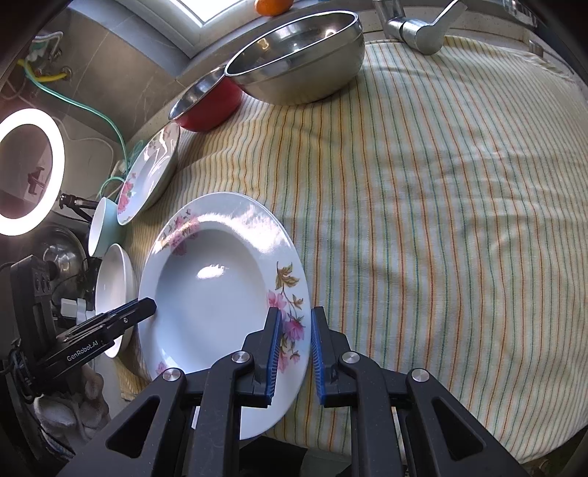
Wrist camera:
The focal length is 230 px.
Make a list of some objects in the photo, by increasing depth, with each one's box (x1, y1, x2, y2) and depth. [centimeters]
red metal bowl: [169, 65, 243, 132], 20.7 cm
stainless steel bowl: [168, 65, 226, 121], 25.2 cm
white bowl: [95, 244, 138, 358], 30.3 cm

